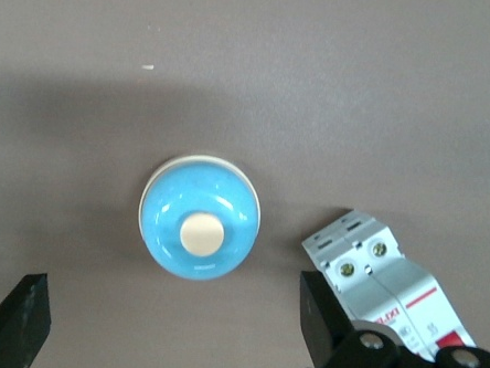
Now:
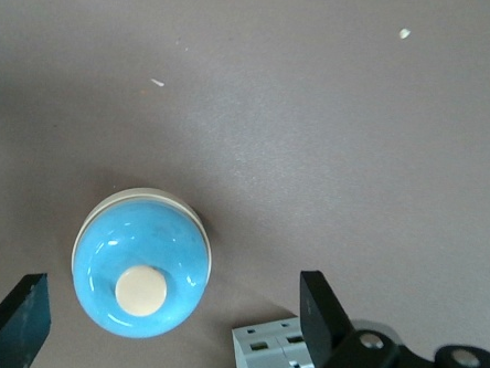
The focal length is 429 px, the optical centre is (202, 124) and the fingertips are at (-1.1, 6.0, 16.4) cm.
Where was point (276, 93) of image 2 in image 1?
[250, 30]
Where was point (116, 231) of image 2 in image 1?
[165, 197]
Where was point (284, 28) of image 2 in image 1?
out of view
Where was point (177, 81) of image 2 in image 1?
[163, 58]
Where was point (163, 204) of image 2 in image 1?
[197, 162]
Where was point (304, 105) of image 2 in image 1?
[278, 29]
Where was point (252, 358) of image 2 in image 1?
[320, 254]
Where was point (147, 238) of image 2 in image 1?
[192, 193]
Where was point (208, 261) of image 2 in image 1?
[252, 194]
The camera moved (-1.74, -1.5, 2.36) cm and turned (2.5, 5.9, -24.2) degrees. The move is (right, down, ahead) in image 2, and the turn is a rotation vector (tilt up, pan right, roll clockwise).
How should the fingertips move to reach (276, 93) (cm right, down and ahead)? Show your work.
Match in image 1: (250, 30)
Lens distortion: small
Corrected for the turn = (250, 30) rotated by (-2.5, -5.9, 24.2) degrees = (236, 68)
Disparity in x = 236 - 276 = -40 px
Pixels from centre = 236 - 202 = 34 px
Depth = (focal length * move right - pixels from centre * move ahead) / disparity = (429 * (-1.74) - 34 * 2.36) / (-40) = (-746.46 - 80.24) / (-40) = -826.7 / (-40) = 20.7 cm
Right of the camera = (x - centre x) * depth / focal length = (276 - 202) * 20.7 / 429 = 3.6 cm
Down from the camera = (y - centre y) * depth / focal length = (93 - 124) * 20.7 / 429 = -1.5 cm
From the fingertips = (right, down, depth) - fingertips = (3.6, -1.5, 20.7) - (-1.1, 6.0, 16.4) = (4.7, -7.5, 4.3) cm
Between the fingers? no
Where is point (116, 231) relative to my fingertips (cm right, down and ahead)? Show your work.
Match in image 1: (165, 197)
Lens distortion: small
Corrected for the turn = (165, 197) rotated by (-2.5, -5.9, 24.2) degrees = (89, 186)
Disparity in y = 186 - 231 = -45 px
Pixels from centre = 186 - 124 = 62 px
Depth = (focal length * move down - pixels from centre * move ahead) / disparity = (429 * (-1.5) - 62 * 2.36) / (-45) = (-643.5 - 146.32) / (-45) = -789.82 / (-45) = 17.6 cm
Right of the camera = (x - centre x) * depth / focal length = (116 - 202) * 17.6 / 429 = -3.5 cm
Down from the camera = (y - centre y) * depth / focal length = (231 - 124) * 17.6 / 429 = 4.4 cm
From the fingertips = (right, down, depth) - fingertips = (-3.5, 4.4, 17.6) - (-1.1, 6.0, 16.4) = (-2.4, -1.6, 1.2) cm
Between the fingers? maybe
